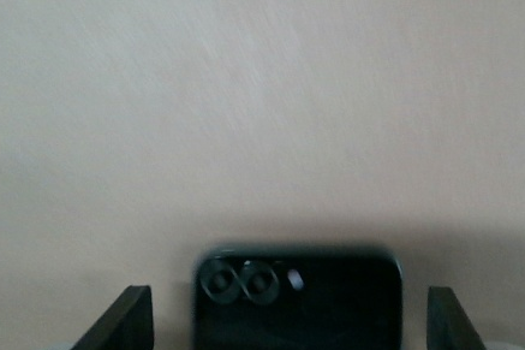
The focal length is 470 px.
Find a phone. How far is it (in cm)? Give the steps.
Position in the image: (298, 325)
Edges: (192, 324), (400, 326)
Apparent span = sqrt((400 - 192)^2 + (326 - 324)^2) = 208 px
Physical span ≈ 7.3 cm
Depth = focal length * physical span / apparent span = 470 * 7.3 / 208 = 16.5 cm
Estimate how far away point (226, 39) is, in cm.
17.6
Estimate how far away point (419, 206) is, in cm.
17.2
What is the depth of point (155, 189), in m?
0.17
